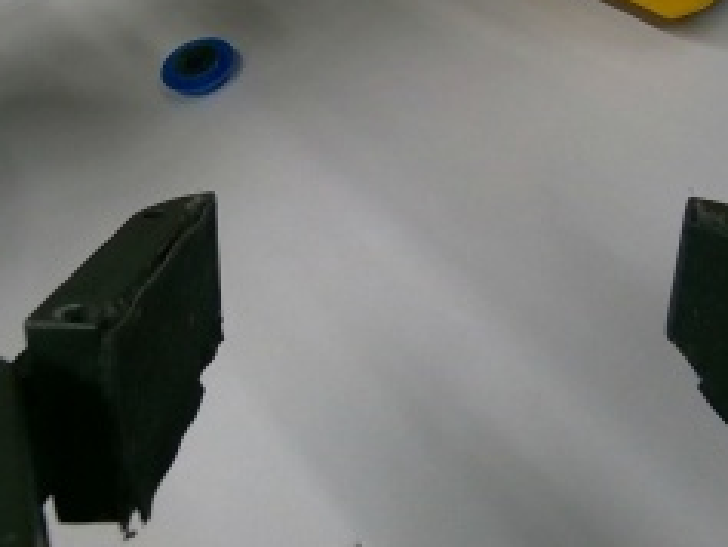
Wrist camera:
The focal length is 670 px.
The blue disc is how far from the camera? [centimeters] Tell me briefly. Maybe 25.8 cm.
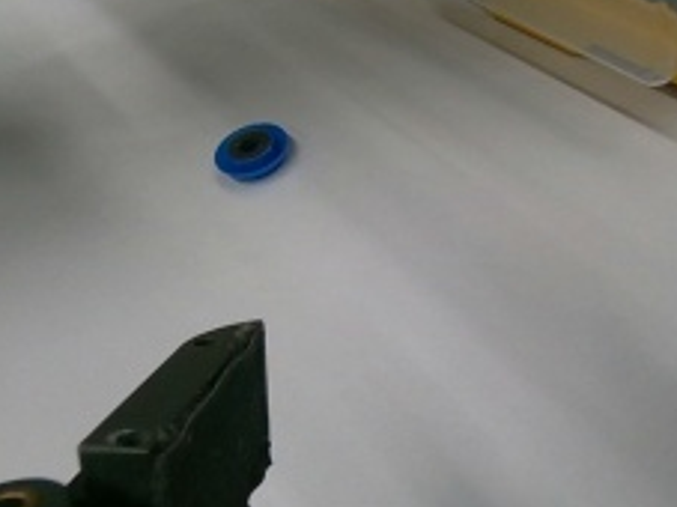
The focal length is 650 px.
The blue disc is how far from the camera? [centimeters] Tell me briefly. Maybe 25.1 cm.
